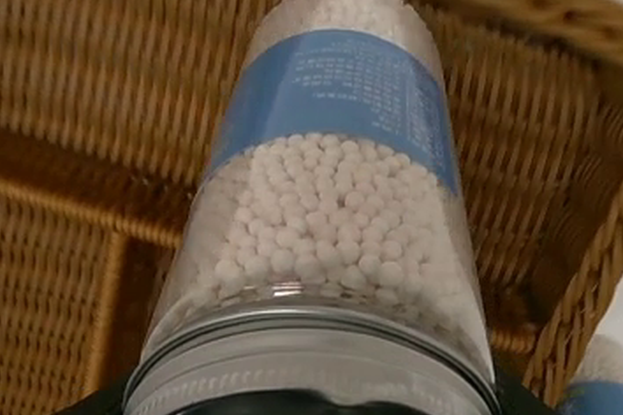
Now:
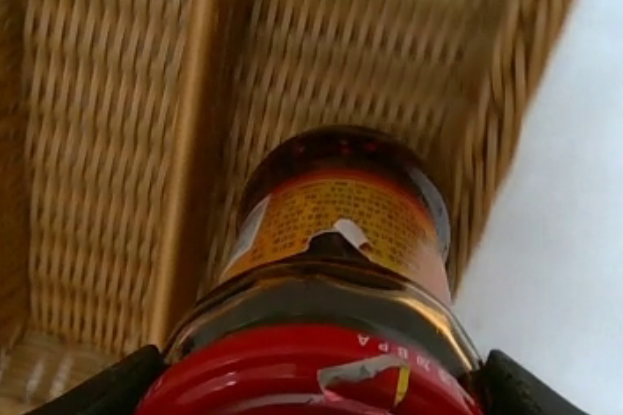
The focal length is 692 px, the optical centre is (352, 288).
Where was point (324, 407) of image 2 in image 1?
moved
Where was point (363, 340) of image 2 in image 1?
moved
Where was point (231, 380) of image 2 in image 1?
moved
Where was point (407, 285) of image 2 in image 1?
moved
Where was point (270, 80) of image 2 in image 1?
hidden
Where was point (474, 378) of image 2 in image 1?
on the gripper
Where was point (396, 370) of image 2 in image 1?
moved
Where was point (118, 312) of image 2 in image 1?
out of view
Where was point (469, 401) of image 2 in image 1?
on the gripper
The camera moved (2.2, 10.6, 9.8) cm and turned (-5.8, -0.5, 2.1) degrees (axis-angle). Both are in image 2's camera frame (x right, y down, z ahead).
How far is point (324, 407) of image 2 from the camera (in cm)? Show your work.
Same point in image 1: it moved, so can't triangulate
Depth ≈ 9.8 cm
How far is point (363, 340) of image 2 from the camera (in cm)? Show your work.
Same point in image 1: it moved, so can't triangulate
Depth ≈ 10.1 cm
